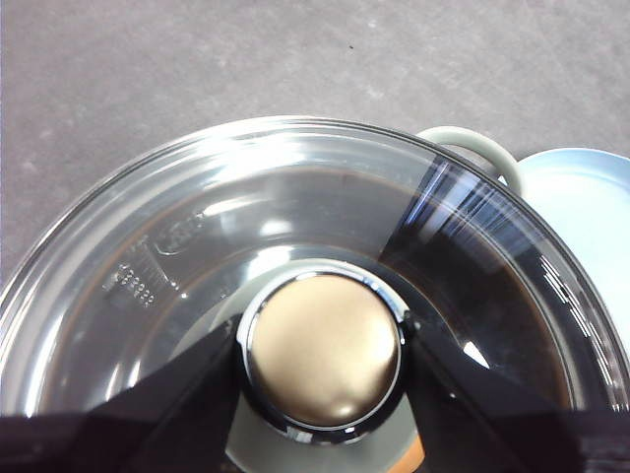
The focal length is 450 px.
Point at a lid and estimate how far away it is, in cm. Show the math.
Pixel: (241, 202)
Opposite edges: (21, 267), (573, 261)
Apparent span = √((573 - 21)² + (267 - 261)²) = 552 px
Real span ≈ 21.6 cm
Distance from the camera = focal length × real span / apparent span = 450 × 21.6 / 552 = 17.6 cm
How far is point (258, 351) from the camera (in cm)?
10.4
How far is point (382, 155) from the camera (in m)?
0.193
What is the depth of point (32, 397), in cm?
16.1
